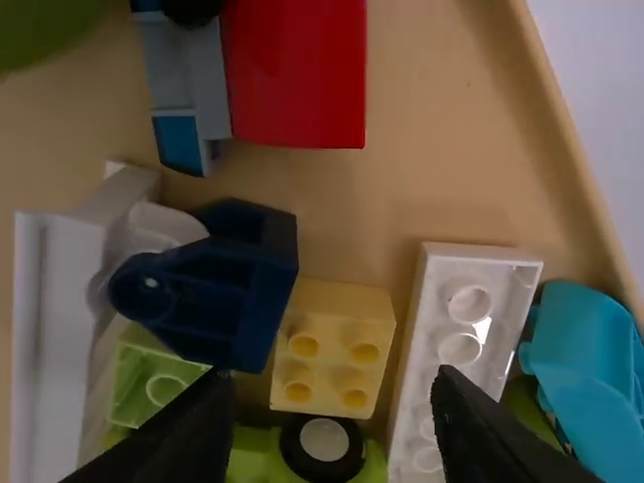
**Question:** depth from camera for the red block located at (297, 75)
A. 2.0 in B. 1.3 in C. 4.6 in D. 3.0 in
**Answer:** D

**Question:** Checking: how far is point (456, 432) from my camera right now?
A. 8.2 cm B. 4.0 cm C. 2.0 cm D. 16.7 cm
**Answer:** A

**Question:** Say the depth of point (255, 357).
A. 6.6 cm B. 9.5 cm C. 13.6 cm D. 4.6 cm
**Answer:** B

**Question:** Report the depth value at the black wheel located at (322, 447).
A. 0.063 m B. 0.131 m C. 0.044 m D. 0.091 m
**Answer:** B

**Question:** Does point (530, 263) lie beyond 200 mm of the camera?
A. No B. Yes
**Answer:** A

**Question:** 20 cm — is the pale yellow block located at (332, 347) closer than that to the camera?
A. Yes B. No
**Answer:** A

